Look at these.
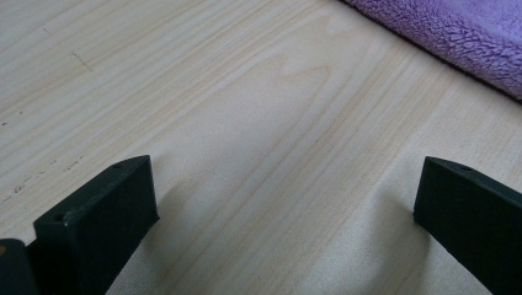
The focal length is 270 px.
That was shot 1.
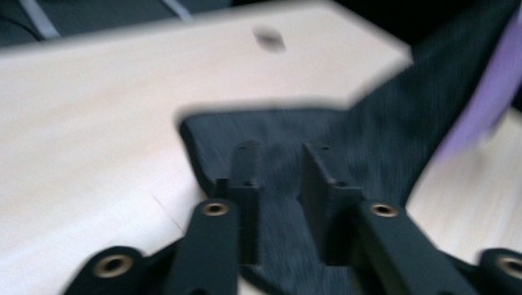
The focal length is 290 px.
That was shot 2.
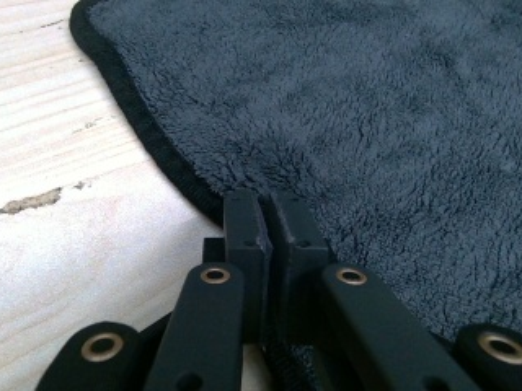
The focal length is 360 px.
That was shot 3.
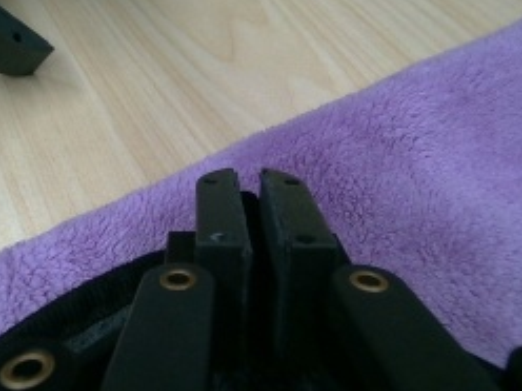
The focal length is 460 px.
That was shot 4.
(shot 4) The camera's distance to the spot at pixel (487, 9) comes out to 18 cm.
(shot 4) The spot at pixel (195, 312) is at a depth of 6 cm.
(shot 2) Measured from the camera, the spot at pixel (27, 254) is 19 cm away.
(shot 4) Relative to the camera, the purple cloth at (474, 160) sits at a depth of 11 cm.
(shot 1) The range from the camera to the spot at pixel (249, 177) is 10 cm.
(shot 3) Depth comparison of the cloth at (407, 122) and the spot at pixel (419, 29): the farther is the spot at pixel (419, 29).
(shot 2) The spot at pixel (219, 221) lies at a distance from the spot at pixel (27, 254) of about 20 cm.
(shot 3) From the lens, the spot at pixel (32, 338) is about 9 cm away.
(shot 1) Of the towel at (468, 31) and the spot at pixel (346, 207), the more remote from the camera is the towel at (468, 31).
